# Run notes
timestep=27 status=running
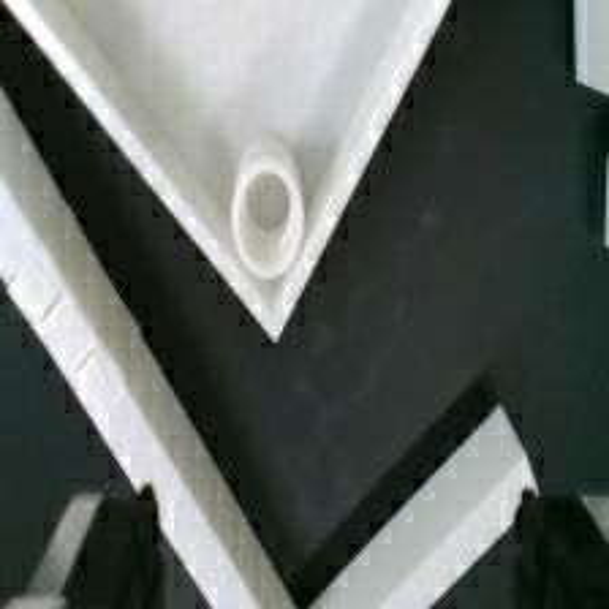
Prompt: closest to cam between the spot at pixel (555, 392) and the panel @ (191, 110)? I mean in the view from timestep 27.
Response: The panel @ (191, 110)

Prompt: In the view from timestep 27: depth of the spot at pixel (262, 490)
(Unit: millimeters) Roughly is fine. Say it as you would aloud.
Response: Two hundred fifty-eight millimetres

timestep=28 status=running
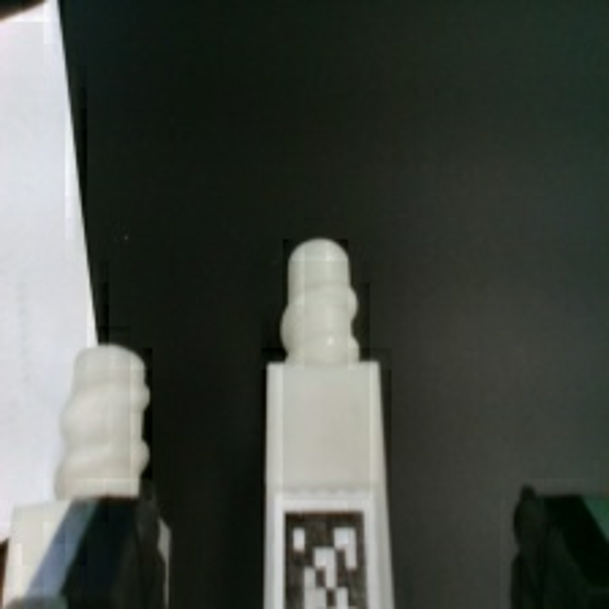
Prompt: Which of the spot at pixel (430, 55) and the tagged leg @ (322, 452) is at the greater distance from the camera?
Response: The spot at pixel (430, 55)

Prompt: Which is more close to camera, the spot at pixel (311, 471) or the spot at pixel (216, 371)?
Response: The spot at pixel (311, 471)

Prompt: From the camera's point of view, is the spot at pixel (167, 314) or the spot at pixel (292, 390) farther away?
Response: The spot at pixel (167, 314)

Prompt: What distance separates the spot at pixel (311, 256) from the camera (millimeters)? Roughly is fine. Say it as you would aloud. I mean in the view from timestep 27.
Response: One hundred ninety-six millimetres

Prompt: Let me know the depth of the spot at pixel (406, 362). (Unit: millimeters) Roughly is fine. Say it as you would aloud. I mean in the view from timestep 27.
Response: Two hundred forty-eight millimetres

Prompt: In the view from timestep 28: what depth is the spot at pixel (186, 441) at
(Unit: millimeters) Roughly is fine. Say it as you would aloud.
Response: One hundred forty millimetres

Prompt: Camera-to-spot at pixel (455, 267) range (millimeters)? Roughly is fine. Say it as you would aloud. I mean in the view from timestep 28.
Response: One hundred fifty-eight millimetres

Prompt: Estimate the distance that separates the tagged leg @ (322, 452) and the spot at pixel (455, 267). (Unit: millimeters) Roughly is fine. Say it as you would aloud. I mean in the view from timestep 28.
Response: Seventy-seven millimetres

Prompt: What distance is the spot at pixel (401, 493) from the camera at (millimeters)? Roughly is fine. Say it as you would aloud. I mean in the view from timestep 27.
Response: Two hundred sixty-nine millimetres

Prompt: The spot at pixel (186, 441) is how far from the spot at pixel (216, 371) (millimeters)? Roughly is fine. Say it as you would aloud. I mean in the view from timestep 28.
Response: Sixteen millimetres

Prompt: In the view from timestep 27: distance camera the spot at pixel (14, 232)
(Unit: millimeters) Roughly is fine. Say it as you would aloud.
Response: One hundred eighty-six millimetres

